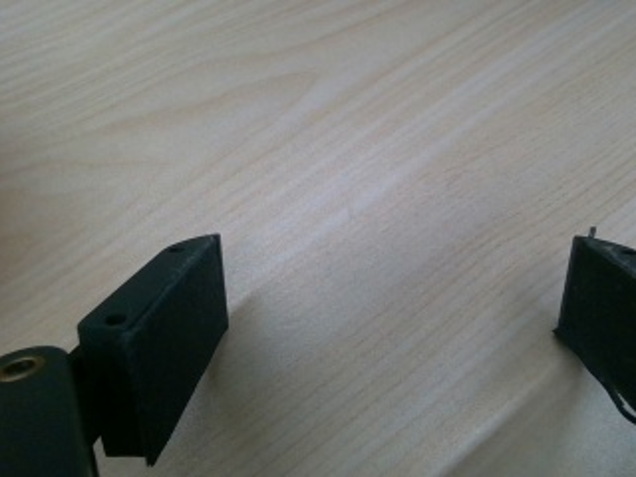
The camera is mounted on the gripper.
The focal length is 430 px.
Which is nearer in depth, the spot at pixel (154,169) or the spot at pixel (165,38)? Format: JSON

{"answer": "spot at pixel (154,169)"}

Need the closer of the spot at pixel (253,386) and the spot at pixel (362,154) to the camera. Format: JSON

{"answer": "spot at pixel (253,386)"}

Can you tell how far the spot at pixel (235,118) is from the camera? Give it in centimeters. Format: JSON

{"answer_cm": 13.6}

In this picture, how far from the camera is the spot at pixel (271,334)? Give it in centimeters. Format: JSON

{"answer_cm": 10.3}

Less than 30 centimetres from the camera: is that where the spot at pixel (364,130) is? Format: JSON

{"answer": true}

